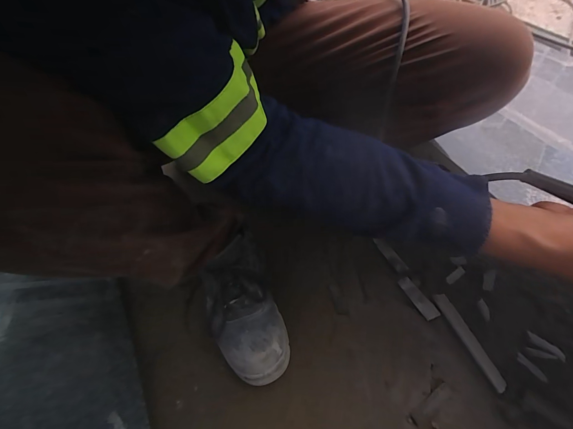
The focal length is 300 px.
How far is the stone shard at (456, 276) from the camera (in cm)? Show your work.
Opposite edges: (447, 283), (463, 268)
Real span ≈ 3.9 cm
Apparent span = √((463 - 447)² + (283 - 268)²) = 22 px
Depth = focal length · real span / apparent span = 300 · 3.9 / 22 = 53.2 cm
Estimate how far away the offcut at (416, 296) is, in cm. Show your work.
Opposite edges: (401, 278), (434, 318)
Real span ≈ 9.0 cm
Apparent span = √((434 - 401)² + (318 - 278)²) = 52 px
Depth = focal length · real span / apparent span = 300 · 9.0 / 52 = 51.9 cm
